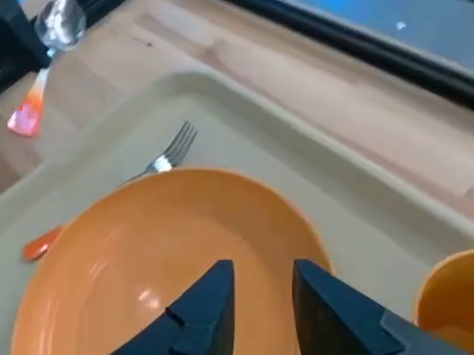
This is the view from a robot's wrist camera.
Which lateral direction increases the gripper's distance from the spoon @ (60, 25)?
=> Right.
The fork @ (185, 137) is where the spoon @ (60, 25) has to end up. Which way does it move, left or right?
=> Right.
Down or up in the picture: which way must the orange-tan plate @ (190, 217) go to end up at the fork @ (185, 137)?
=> Up.
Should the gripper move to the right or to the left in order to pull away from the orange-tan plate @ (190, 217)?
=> Right.
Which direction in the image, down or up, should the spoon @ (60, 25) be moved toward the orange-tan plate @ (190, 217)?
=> Down.
